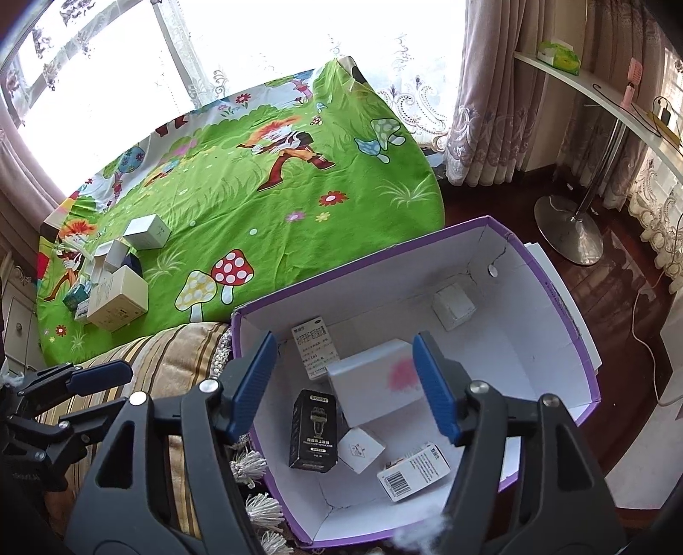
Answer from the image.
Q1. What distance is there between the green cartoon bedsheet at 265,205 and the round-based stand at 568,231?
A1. They're about 126.6 cm apart.

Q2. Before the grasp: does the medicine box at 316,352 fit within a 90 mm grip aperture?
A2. Yes

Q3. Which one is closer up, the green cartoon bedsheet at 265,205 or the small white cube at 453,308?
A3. It looks like the small white cube is nearer.

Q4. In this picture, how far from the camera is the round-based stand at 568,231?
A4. Somewhere near 88.5 cm.

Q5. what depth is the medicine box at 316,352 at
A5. Somewhere near 28.2 cm.

